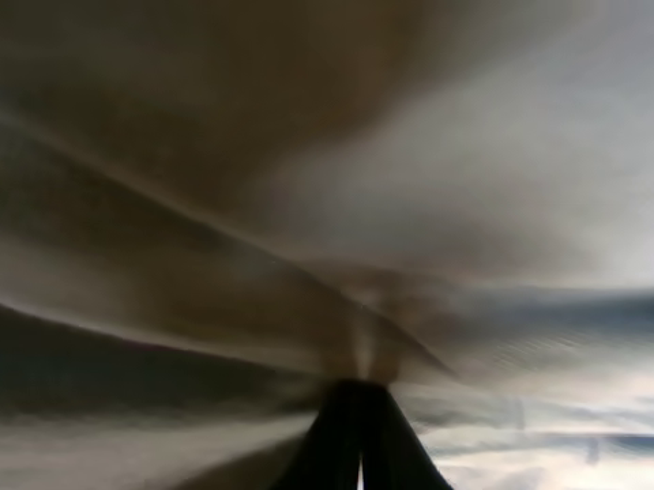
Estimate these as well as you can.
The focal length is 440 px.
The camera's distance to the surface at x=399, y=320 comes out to 8 cm.
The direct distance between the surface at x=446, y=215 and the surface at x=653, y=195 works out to 3 cm.
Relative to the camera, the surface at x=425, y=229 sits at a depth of 7 cm.
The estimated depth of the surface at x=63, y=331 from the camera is 8 cm.
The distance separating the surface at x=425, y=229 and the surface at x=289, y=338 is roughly 3 cm.
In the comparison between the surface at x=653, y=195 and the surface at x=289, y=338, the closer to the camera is the surface at x=653, y=195.
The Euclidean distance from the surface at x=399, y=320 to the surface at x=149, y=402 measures 6 cm.
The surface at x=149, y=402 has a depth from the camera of 10 cm.
